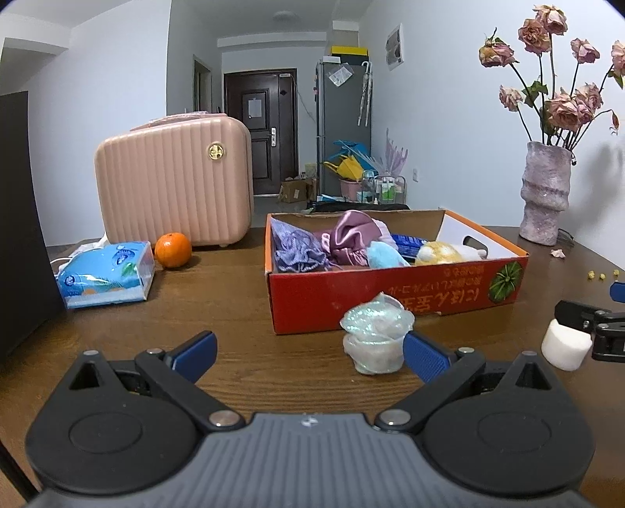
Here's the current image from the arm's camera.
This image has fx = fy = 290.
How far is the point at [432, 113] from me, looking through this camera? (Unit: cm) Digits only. 146.0
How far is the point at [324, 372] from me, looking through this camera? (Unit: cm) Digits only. 24.4
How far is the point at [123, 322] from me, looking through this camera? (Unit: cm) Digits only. 30.4
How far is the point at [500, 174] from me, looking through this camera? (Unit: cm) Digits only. 95.4
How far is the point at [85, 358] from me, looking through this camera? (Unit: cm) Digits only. 7.3
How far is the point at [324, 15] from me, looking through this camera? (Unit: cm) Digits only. 278.7
